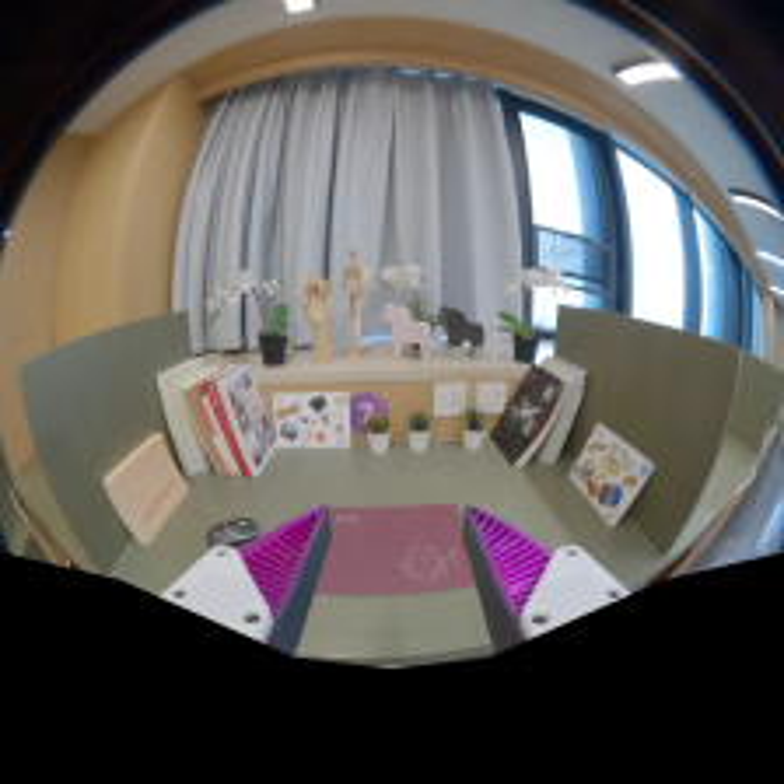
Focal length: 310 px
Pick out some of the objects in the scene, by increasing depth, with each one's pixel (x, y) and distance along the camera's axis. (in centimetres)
black computer mouse: [229, 533]; 44.7 cm
book: [607, 467]; 52.9 cm
book: [197, 400]; 59.8 cm
book: [187, 446]; 62.5 cm
book: [572, 376]; 64.4 cm
white orchid plant: [551, 274]; 68.2 cm
book: [250, 428]; 68.5 cm
book: [523, 425]; 73.2 cm
wooden mannequin figure: [316, 295]; 77.7 cm
small potted plant: [376, 425]; 79.0 cm
small potted plant: [418, 425]; 79.3 cm
small potted plant: [474, 418]; 79.3 cm
book: [299, 418]; 80.3 cm
purple round sign: [362, 407]; 81.6 cm
white orchid plant: [274, 323]; 81.7 cm
pink horse figurine: [404, 330]; 85.0 cm
black horse figurine: [460, 330]; 85.0 cm
white orchid plant: [404, 278]; 86.7 cm
wooden mannequin figure: [358, 281]; 88.0 cm

